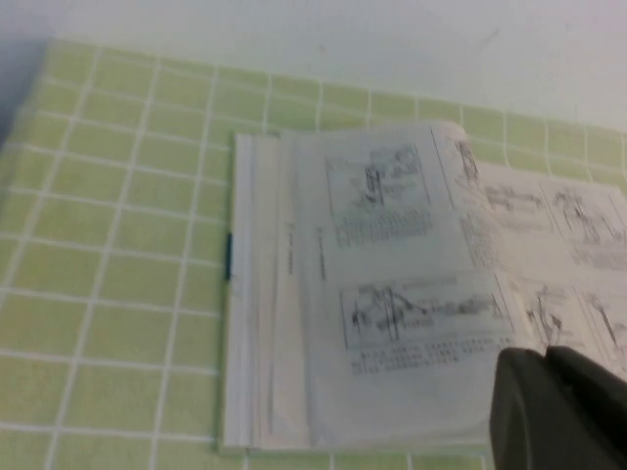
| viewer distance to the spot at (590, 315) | 444 mm. |
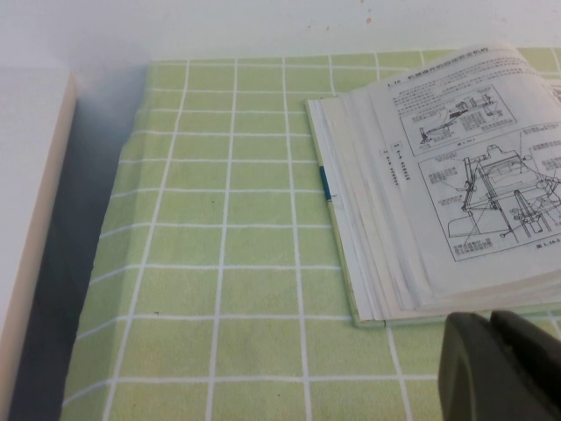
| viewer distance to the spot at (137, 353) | 316 mm. |
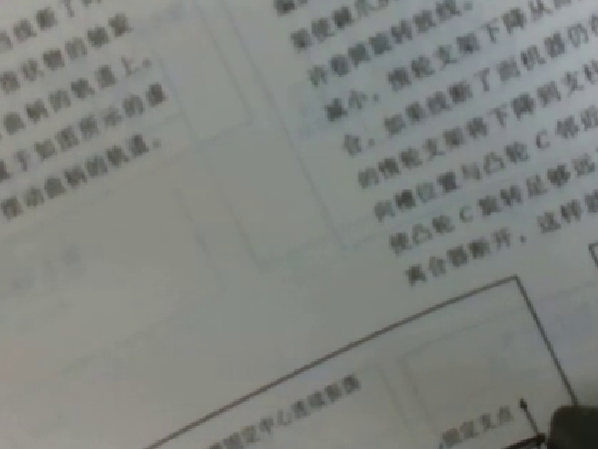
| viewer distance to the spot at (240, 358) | 115 mm. |
